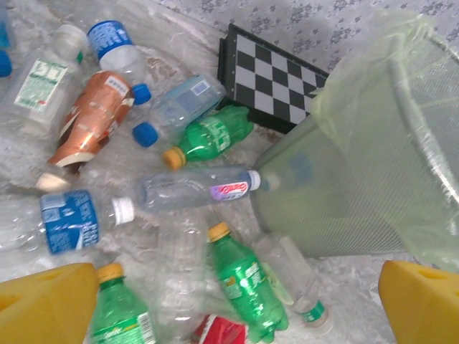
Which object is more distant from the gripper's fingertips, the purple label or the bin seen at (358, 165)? purple label
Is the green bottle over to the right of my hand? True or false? True.
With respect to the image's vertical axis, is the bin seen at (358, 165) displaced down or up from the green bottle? up
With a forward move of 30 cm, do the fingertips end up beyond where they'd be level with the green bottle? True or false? True.
